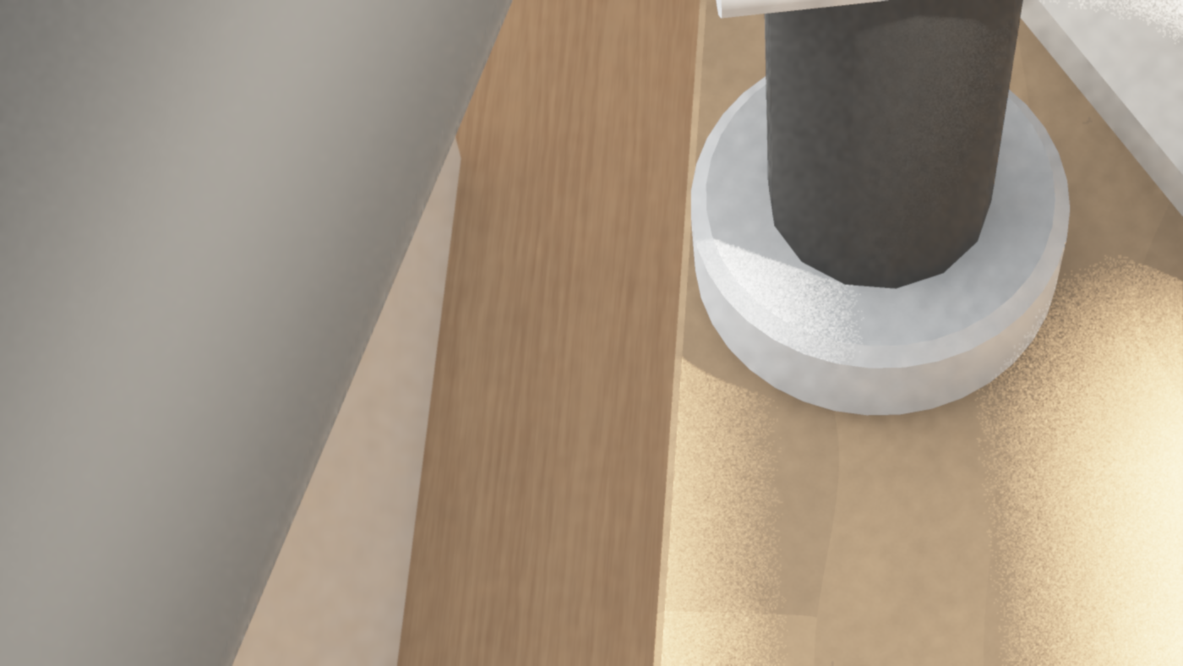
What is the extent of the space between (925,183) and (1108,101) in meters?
0.115

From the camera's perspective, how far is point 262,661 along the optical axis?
114.2 cm

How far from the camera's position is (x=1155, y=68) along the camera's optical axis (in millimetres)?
578

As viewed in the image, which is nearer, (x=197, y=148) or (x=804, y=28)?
(x=197, y=148)

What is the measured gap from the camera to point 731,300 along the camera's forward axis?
1.766ft

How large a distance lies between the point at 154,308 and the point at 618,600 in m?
1.326

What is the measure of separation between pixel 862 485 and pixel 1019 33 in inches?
5.73

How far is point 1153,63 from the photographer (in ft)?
1.899

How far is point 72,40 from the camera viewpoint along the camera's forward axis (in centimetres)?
20.4

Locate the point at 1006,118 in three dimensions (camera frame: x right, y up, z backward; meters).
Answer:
(0.106, 0.055, -0.552)

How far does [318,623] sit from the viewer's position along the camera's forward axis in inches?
49.90

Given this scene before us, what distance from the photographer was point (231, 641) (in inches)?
8.73

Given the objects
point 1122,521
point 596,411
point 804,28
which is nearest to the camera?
point 804,28

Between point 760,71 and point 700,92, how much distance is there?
1.8 centimetres

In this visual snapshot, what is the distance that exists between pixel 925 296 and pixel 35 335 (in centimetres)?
35.7

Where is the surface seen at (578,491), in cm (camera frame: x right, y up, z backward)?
(-0.9, -11.4, -155.4)

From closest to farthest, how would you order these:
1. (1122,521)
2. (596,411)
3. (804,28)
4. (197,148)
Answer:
(197,148)
(804,28)
(1122,521)
(596,411)

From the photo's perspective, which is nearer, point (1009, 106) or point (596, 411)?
point (1009, 106)

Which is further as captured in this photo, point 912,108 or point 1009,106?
point 1009,106

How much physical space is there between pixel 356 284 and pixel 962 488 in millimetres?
348

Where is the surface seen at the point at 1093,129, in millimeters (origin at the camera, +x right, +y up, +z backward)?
(137, 55, -589)

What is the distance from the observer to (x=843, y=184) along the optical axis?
493mm

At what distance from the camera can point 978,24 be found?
442mm
